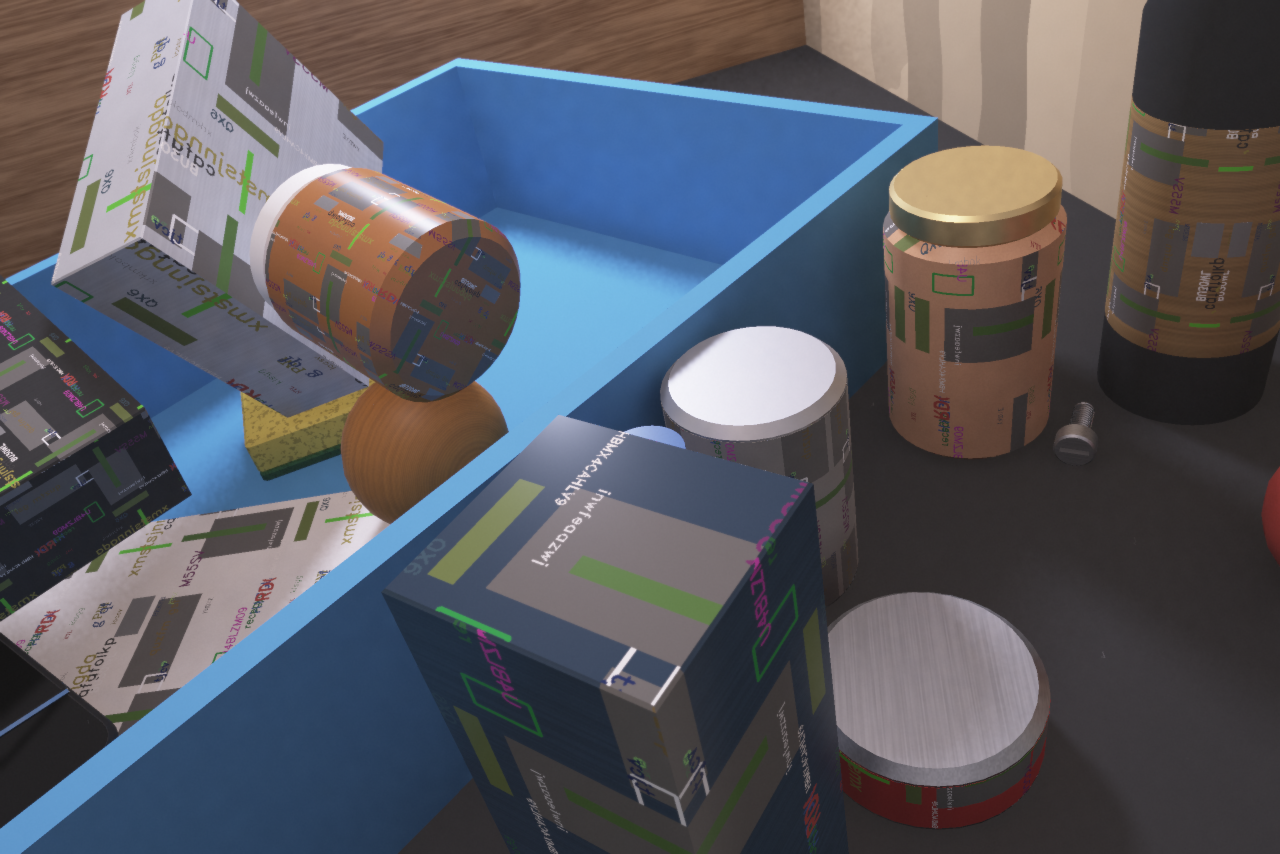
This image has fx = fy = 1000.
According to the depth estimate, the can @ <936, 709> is 0.35 metres from the camera.
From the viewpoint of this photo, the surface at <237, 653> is 0.31 metres away.
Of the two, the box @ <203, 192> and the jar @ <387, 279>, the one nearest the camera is the jar.
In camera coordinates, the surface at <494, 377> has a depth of 0.62 metres.
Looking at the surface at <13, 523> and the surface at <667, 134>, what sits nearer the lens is the surface at <13, 523>.
